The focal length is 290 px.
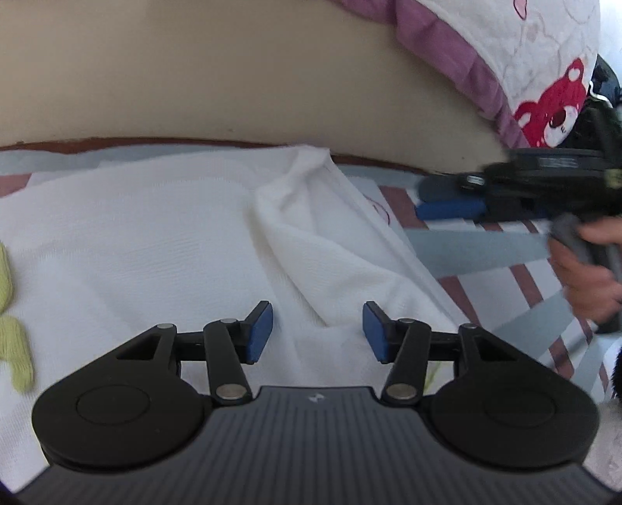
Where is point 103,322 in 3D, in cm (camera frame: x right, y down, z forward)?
(-11.6, 4.2, 12.5)

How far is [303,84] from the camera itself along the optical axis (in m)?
0.24

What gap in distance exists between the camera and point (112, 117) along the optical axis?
0.20 metres

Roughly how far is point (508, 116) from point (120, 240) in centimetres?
47.6

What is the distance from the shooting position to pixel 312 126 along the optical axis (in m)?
0.29

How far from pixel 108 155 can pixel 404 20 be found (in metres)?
0.29

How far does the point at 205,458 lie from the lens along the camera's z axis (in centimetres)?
4.0

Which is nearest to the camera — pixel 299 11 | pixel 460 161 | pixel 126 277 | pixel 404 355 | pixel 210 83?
pixel 404 355

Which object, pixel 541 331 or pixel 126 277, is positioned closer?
pixel 126 277

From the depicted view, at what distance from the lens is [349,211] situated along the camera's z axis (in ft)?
0.86

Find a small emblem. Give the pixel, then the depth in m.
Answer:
[313, 399], 0.060 m

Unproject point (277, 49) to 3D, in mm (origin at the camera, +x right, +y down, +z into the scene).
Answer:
(-32, -171, 207)

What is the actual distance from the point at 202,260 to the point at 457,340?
0.15 metres

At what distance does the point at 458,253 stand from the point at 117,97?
1.251ft

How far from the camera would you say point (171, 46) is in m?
0.17

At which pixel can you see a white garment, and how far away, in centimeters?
(156, 241), 16.8 centimeters

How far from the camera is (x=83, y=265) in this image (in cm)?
13.6

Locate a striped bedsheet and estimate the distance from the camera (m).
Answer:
(486,253), 0.330 m

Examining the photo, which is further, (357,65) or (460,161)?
(460,161)

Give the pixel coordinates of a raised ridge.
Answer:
(331, 241)

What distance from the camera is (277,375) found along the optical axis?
0.481ft
